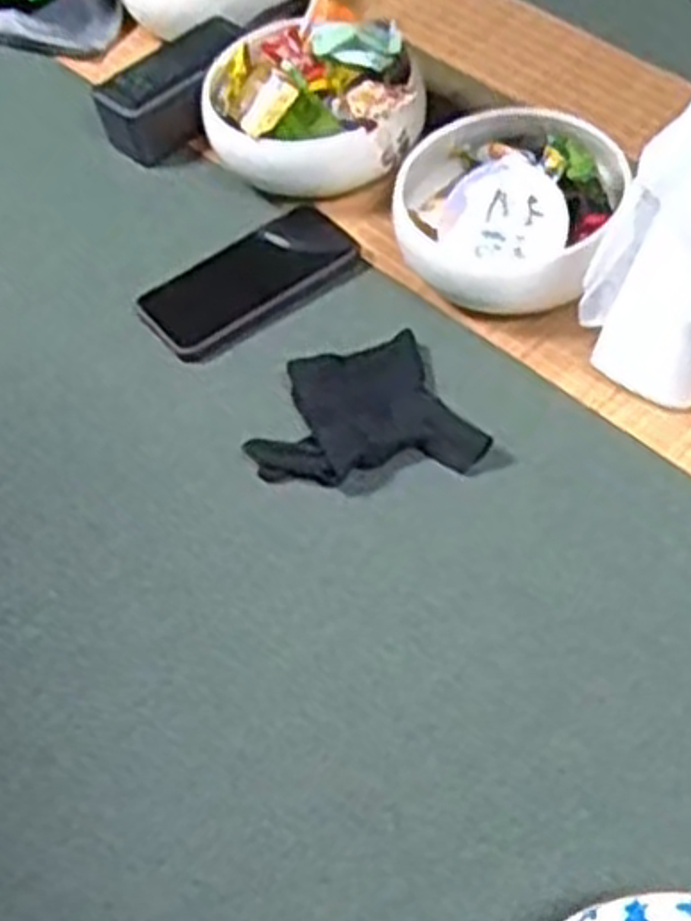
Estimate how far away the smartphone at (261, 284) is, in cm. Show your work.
Edges: (158, 336), (343, 229)
Actual size across the line of sight ~ 14.6 cm
Size in pixels = sqrt((343 - 158)**2 + (336 - 229)**2) = 214 px
Focal length ~ 1200 px
Depth = focal length * actual size / size in pixels = 1200 * 14.6 / 214 = 81.9 cm
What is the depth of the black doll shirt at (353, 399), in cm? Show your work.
Edges: (244, 452), (480, 428)
Actual size across the line of sight ~ 14.7 cm
Size in pixels = sqrt((480 - 244)**2 + (452 - 428)**2) = 237 px
Depth = focal length * actual size / size in pixels = 1200 * 14.7 / 237 = 74.4 cm
